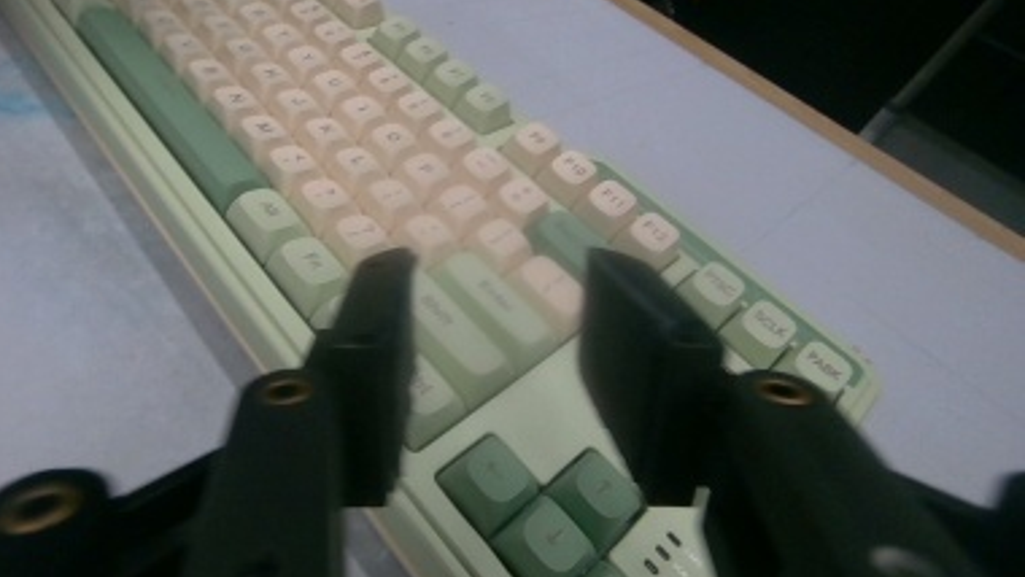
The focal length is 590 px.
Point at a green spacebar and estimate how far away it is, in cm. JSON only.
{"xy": [217, 165], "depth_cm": 18.2}
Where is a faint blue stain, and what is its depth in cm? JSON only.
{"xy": [9, 98], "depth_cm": 22.0}
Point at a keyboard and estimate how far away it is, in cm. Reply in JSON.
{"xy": [316, 144], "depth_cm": 20.1}
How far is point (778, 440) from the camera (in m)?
0.06
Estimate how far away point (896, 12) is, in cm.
133.4
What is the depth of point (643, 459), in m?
0.08
